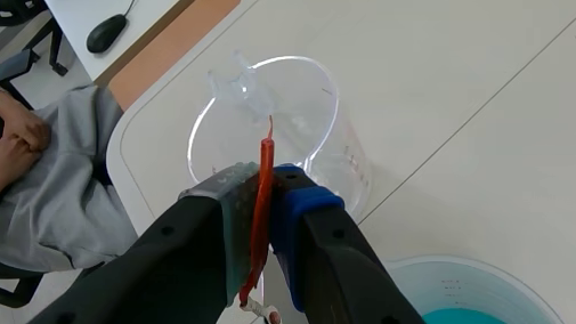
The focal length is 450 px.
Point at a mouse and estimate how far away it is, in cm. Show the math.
Position in the image: (106, 31)
Edge pixels: (89, 50), (125, 15)
Apparent size = sqrt((125 - 89)**2 + (50 - 15)**2) = 50 px
Physical size ~ 10.8 cm
Distance = focal length * physical size / apparent size = 450 * 10.8 / 50 = 97.2 cm
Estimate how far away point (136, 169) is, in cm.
40.0
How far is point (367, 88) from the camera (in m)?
0.34
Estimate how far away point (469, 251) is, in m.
0.25
